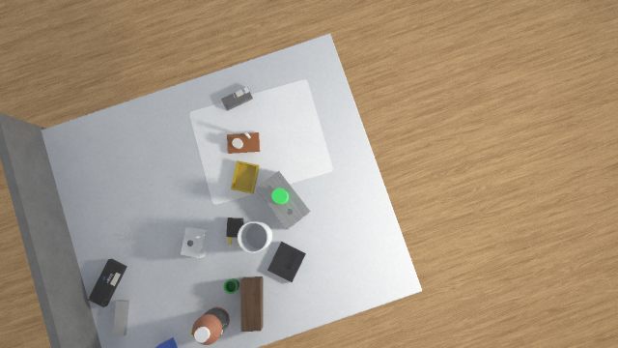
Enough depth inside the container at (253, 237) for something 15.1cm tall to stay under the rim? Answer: no
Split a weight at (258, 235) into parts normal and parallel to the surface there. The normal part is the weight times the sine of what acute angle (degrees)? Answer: 90 deg
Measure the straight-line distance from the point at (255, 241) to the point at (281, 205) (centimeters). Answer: 11.3cm
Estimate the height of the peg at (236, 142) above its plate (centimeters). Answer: 2.1cm
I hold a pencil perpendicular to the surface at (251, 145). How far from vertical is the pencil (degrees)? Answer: 0 deg
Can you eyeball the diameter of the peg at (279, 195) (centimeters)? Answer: 3.5cm
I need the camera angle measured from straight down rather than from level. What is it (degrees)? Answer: 6 deg
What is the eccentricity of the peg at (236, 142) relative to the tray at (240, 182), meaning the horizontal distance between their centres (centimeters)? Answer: 8.5cm
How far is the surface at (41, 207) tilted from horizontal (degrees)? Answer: 90 deg
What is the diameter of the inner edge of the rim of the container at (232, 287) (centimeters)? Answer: 2.5cm
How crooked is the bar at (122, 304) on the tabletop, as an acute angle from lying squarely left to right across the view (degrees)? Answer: 87 deg
